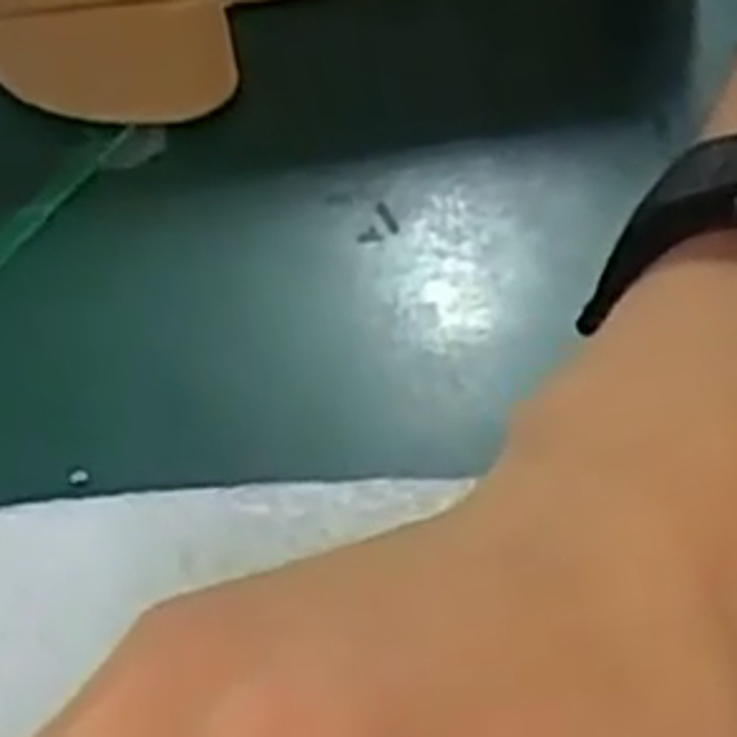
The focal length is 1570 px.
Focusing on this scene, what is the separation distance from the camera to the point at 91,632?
0.914ft

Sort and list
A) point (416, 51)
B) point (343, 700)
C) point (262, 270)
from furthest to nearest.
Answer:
point (416, 51)
point (262, 270)
point (343, 700)

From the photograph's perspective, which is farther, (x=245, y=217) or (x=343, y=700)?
(x=245, y=217)

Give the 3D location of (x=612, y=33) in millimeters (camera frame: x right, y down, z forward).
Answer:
(68, -94, 433)

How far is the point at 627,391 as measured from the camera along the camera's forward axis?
24.1 cm

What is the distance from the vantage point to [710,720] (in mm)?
207

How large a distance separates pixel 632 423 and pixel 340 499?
76mm

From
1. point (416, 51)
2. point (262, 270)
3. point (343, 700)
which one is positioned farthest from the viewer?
point (416, 51)

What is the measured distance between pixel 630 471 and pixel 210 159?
187 millimetres

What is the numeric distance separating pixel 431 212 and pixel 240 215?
45 mm

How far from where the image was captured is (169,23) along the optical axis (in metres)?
0.434

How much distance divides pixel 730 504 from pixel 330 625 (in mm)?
69

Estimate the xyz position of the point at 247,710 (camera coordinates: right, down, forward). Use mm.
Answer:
(-13, 38, 179)

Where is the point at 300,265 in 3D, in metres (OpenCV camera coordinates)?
(-0.015, -0.024, 0.358)

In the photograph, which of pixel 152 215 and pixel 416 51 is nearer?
pixel 152 215

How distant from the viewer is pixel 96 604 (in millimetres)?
281

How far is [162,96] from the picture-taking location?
0.452 meters

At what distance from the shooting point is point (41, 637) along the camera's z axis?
0.278 m

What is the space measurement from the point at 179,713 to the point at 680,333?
0.346ft

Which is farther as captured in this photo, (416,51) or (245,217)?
(416,51)

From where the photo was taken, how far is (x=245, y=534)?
28.8 cm

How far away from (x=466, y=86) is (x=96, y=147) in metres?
0.111

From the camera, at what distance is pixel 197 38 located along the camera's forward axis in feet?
1.442
